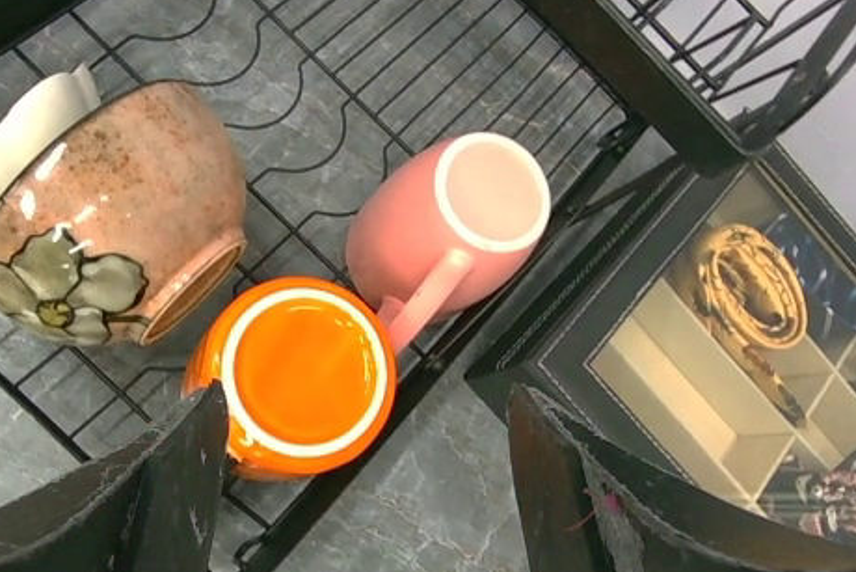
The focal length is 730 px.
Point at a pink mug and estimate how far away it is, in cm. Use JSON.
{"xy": [451, 226], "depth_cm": 31.8}
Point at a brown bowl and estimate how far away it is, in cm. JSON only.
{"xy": [116, 231], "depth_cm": 27.0}
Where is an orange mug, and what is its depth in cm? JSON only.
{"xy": [302, 362], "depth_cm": 30.3}
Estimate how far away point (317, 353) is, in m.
0.306
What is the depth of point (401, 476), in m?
0.417
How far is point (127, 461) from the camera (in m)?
0.103
